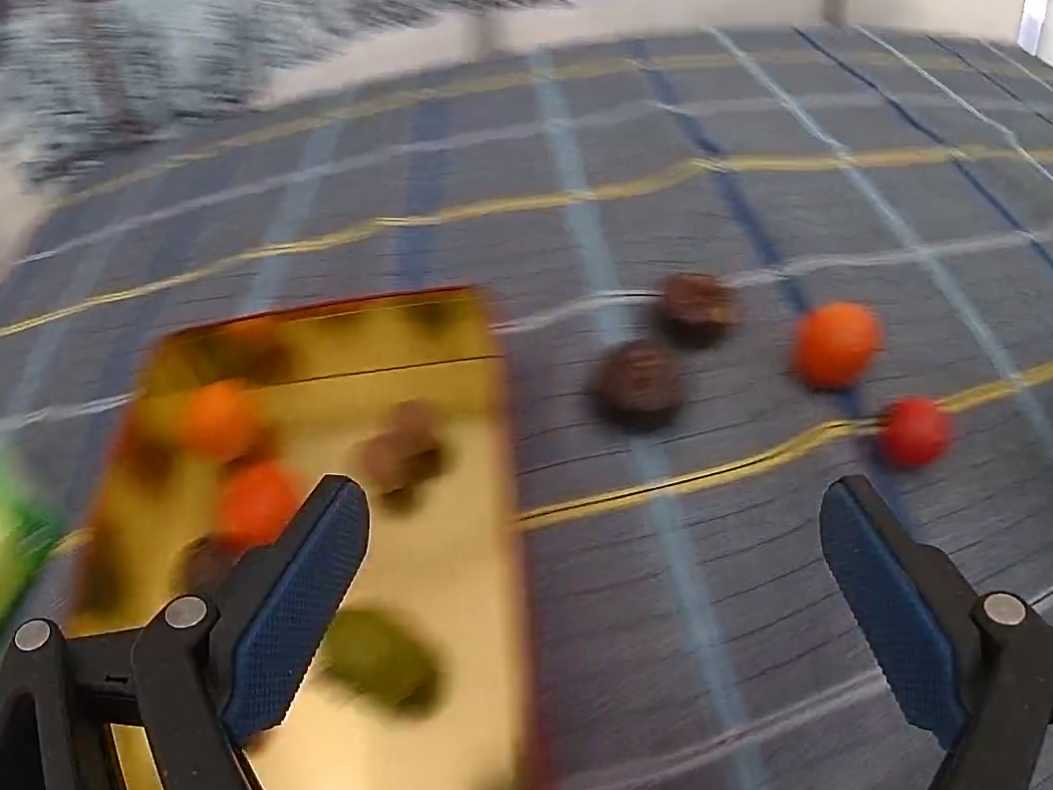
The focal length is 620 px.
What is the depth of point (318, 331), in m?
0.27
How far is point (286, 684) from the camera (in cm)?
6.8
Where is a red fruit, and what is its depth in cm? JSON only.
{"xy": [917, 429], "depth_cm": 22.8}
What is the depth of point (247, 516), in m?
0.20
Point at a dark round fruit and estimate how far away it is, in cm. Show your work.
Location: (640, 376)
Endpoints: (593, 385), (682, 385)
Span in pixels = 682 - 593 = 89 px
Real span: about 3.8 cm
Depth = focal length * real span / span in pixels = 620 * 3.8 / 89 = 26.5 cm
